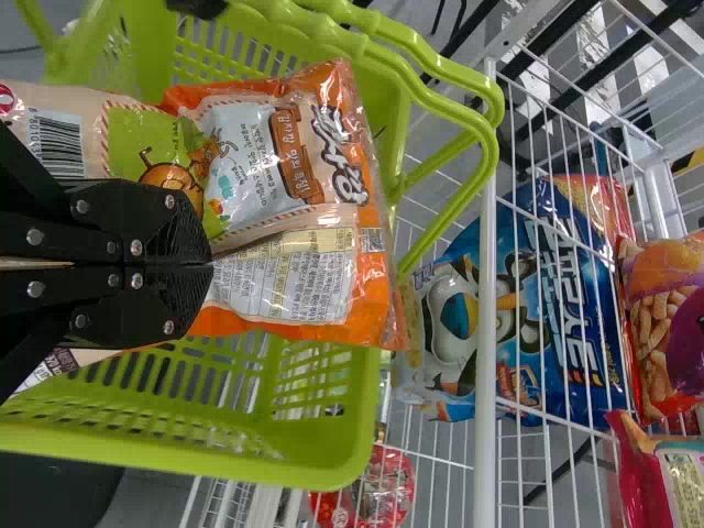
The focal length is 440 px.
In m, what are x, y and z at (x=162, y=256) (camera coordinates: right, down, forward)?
(-0.065, -0.002, 0.144)

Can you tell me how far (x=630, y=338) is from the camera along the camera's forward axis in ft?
1.153

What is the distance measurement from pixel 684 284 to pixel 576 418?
5.94 inches

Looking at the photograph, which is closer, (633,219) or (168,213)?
(168,213)

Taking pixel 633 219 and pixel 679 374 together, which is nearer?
pixel 679 374

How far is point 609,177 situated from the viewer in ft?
1.611

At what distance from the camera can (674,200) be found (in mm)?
484

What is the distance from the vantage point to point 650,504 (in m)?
0.264

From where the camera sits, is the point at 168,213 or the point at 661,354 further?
the point at 661,354

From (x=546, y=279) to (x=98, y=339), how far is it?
42.3 centimetres

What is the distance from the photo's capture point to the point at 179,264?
0.500 feet

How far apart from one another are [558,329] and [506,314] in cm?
5.4

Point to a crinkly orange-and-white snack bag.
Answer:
(292, 166)

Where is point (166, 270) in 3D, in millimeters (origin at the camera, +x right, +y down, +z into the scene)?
(-64, 3, 145)

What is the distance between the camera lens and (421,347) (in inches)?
20.47

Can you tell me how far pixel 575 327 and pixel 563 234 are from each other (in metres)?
0.098

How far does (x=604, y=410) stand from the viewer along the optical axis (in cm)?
39.2

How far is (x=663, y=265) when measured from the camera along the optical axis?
1.129 ft
